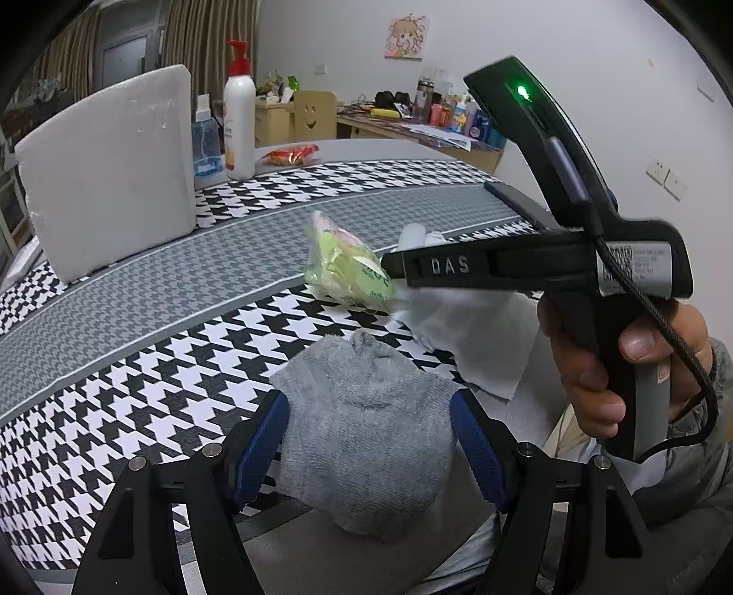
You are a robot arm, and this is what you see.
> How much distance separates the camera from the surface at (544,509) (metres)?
0.047 metres
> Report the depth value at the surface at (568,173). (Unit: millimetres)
67 millimetres
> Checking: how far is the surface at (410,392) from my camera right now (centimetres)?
12.1 centimetres
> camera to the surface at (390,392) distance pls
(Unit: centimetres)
11.9 centimetres
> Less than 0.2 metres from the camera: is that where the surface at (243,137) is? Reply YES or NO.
NO
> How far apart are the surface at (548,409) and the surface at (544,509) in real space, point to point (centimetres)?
12.1 centimetres
